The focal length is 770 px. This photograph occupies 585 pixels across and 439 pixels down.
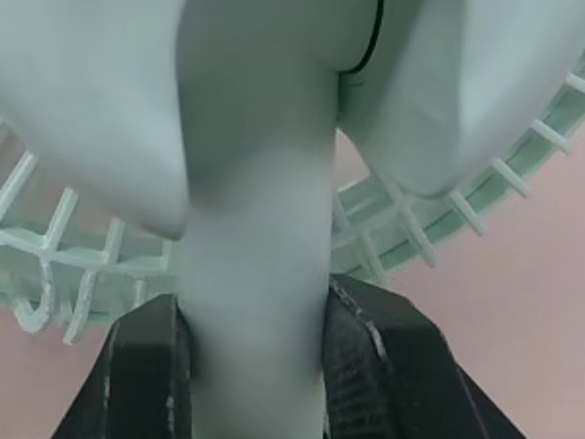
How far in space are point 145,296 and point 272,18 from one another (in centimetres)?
4.7

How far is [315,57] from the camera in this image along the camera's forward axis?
0.068m

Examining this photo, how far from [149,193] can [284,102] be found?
1.7 cm

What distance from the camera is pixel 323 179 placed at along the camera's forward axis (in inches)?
3.08

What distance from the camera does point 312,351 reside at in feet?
0.297

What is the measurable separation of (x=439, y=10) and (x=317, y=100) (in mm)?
14

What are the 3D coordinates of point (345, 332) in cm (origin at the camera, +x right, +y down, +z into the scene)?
(0.5, 1.2, 8.3)

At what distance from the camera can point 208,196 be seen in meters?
0.075

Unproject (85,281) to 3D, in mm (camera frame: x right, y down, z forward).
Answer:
(-26, 8, 94)

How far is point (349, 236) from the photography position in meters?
0.106

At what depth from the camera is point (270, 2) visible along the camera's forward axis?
0.064m

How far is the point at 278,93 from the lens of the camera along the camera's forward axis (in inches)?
2.72

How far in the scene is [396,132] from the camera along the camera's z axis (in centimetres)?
7.0

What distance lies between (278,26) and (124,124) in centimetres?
1.8

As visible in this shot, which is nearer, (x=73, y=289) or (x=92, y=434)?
(x=92, y=434)

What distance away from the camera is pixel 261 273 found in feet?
0.264

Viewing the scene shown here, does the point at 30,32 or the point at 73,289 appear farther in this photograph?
the point at 73,289

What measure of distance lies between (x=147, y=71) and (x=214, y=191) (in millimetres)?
21

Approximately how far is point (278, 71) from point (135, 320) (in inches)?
1.27

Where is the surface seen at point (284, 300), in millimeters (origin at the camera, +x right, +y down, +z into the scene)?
(-1, 9, 84)

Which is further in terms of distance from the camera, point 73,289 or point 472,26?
point 73,289
